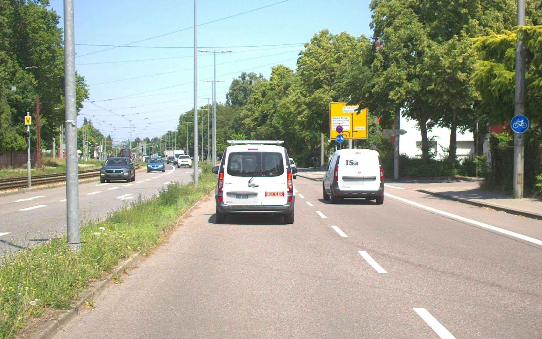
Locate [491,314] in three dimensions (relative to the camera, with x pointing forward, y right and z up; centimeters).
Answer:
(984, 218, -142)

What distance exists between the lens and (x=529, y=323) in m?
9.33

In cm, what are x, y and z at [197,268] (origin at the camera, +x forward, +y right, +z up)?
(1357, -100, -134)

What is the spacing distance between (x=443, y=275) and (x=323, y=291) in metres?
2.18

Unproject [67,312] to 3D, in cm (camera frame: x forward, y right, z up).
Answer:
(910, -185, -129)

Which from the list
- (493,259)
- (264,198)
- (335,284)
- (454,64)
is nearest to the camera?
(335,284)

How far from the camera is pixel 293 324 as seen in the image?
9159 millimetres

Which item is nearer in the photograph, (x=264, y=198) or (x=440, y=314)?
(x=440, y=314)

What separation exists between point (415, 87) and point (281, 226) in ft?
124

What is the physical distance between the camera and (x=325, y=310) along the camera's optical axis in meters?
10.1

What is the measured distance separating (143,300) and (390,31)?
5246cm

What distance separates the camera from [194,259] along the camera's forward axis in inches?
581

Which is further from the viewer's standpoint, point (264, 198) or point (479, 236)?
point (264, 198)

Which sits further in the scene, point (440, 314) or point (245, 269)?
point (245, 269)

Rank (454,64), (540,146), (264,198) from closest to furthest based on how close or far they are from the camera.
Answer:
(264,198) < (540,146) < (454,64)

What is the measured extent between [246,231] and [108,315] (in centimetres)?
1063

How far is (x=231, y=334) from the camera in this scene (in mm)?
8724

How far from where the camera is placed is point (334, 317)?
31.5ft

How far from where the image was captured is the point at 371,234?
1963cm

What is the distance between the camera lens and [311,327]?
9.05 meters

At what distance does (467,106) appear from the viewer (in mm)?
57655

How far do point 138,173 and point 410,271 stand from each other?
48.2 m

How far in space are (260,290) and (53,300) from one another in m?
2.97
